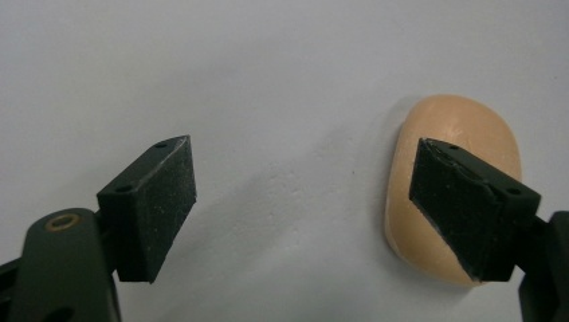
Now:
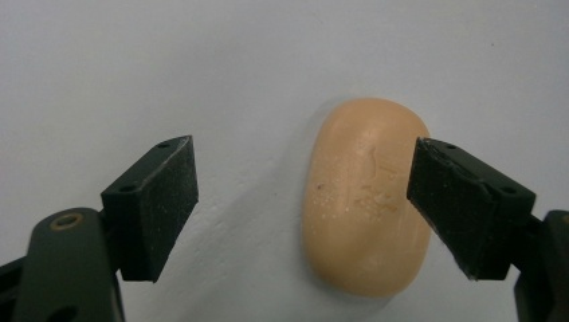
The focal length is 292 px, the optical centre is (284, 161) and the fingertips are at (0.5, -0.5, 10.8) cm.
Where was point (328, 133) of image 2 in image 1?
[412, 123]
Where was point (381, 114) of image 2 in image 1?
[462, 110]
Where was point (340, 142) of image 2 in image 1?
[423, 133]
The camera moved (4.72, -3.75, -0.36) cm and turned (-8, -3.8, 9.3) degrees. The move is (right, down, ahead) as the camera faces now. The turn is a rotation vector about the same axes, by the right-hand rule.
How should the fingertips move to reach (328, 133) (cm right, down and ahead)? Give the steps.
In image 1: (412, 123)
Lens distortion: small
Without the rotation = (412, 123) rotated by (8, 3.8, -9.3) degrees = (429, 55)
Shift in x = 429 - 328 = 101 px
Pixels from centre = 429 - 284 = 145 px
Depth = (focal length · move right - pixels from centre · move ahead) / shift = (292 · 4.72 - 145 · (-0.36)) / 101 = (1378.24 - (-52.2)) / 101 = 1430.44 / 101 = 14.2 cm
Right of the camera = (x - centre x) · depth / focal length = (328 - 284) · 14.2 / 292 = 2.1 cm
Down from the camera = (y - centre y) · depth / focal length = (133 - 161) · 14.2 / 292 = -1.4 cm
From the fingertips = (right, down, depth) - fingertips = (2.1, -1.4, 14.2) - (0.5, -0.5, 10.8) = (1.6, -0.9, 3.4) cm
Between the fingers? no
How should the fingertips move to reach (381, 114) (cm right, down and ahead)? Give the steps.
In image 1: (462, 110)
Lens distortion: small
Without the rotation = (462, 110) rotated by (8, 3.8, -9.3) degrees = (483, 31)
Shift in x = 483 - 381 = 102 px
Pixels from centre = 483 - 284 = 199 px
Depth = (focal length · move right - pixels from centre · move ahead) / shift = (292 · 4.72 - 199 · (-0.36)) / 102 = (1378.24 - (-71.64)) / 102 = 1449.88 / 102 = 14.2 cm
Right of the camera = (x - centre x) · depth / focal length = (381 - 284) · 14.2 / 292 = 4.7 cm
Down from the camera = (y - centre y) · depth / focal length = (114 - 161) · 14.2 / 292 = -2.3 cm
From the fingertips = (right, down, depth) - fingertips = (4.7, -2.3, 14.2) - (0.5, -0.5, 10.8) = (4.2, -1.8, 3.4) cm
Between the fingers? no
